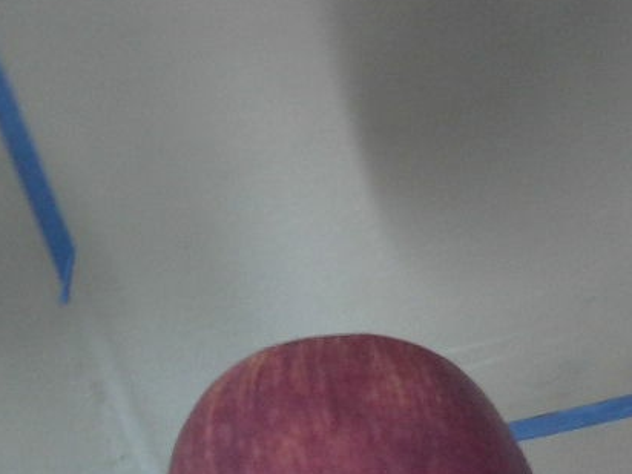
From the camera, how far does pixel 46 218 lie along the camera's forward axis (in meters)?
0.256

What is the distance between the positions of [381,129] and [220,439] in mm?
146

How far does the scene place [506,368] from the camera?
271 millimetres

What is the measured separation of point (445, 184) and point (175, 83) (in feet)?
0.322

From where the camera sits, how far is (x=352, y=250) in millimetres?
257

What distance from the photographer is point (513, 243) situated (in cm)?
25.5

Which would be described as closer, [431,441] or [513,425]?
[431,441]

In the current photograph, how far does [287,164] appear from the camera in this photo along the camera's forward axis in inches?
9.76

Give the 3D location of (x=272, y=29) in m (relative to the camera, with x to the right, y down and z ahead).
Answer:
(-0.014, -0.067, 0.234)

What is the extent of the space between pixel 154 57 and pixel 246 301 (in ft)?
0.303

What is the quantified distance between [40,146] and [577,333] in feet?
0.674

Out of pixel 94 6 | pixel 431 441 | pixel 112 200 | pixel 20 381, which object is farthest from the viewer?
pixel 20 381

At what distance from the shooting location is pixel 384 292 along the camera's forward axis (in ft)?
0.860

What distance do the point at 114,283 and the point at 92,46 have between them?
0.085m

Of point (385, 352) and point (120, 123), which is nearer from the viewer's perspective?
point (385, 352)

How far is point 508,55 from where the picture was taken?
0.235 metres

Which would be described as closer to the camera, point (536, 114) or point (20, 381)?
point (536, 114)

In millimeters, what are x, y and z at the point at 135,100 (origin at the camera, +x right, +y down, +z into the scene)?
(-61, -46, 242)

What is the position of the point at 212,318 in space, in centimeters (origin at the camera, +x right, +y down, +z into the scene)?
(-3.9, 3.1, 26.7)

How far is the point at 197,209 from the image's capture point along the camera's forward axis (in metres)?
0.254

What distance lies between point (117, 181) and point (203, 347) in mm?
71

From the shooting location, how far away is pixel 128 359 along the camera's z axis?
274mm

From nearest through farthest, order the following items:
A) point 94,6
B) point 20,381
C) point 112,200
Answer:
1. point 94,6
2. point 112,200
3. point 20,381
